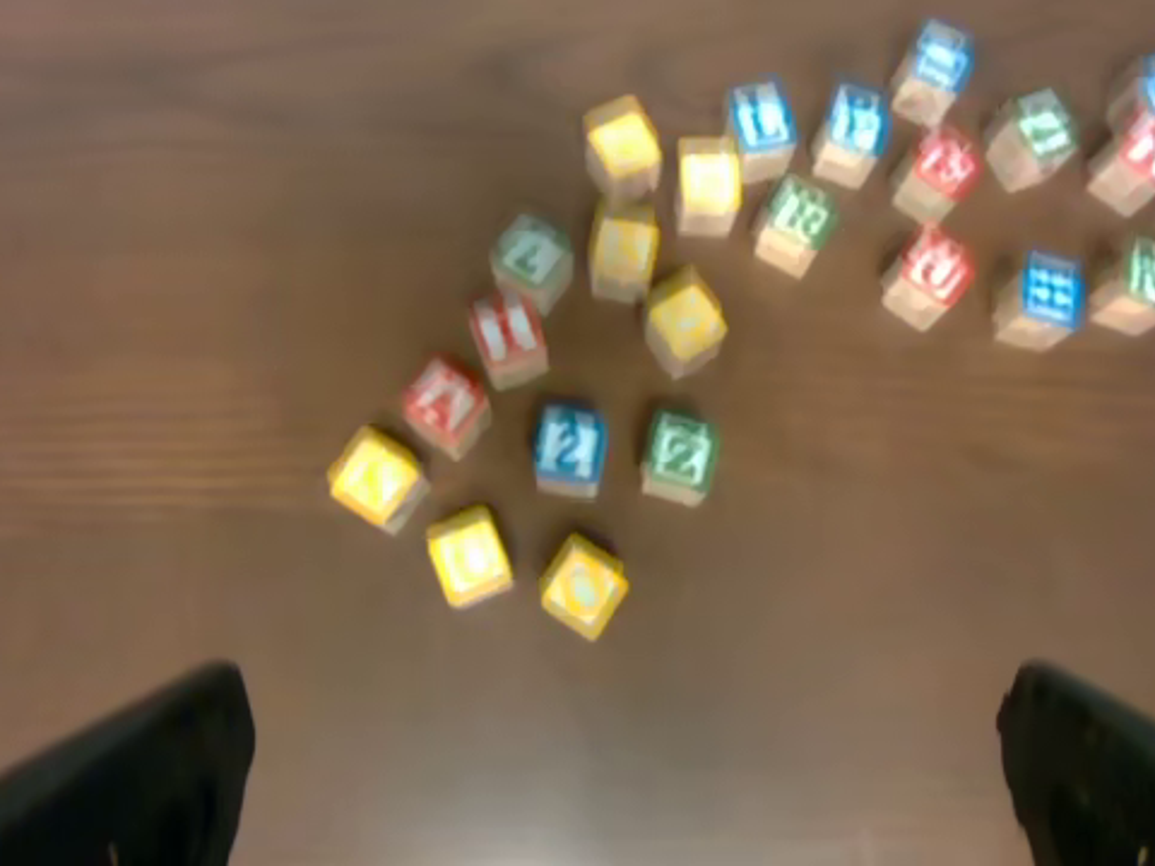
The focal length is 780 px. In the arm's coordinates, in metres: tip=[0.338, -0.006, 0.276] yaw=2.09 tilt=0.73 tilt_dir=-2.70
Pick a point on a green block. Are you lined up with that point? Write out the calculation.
Green block: pixel (682, 453)
Spot straight below the gripper: (575, 668)
Gap right in the image ~ 0.047 m
Gap up in the image ~ 0.096 m
Image right, in the arm's axes = (cos(yaw), sin(yaw)) = (cos(2.09), sin(2.09)) = (-0.496, 0.868)
Image up, in the arm's axes = (-sin(yaw), cos(yaw)) = (-0.868, -0.496)
Move = gap right * image right + gap up * image up = 0.047 * (-0.496, 0.868) + 0.096 * (-0.868, -0.496) = (-0.107, -0.007) m
Target = tip + move = (0.338, -0.006) + (-0.107, -0.007) = (0.231, -0.013) m
Length of the move = sqrt((-0.107)**2 + (-0.007)**2) = 0.107 m
Lined up (within 0.02 m)? 0.107 >= 0.02, so no
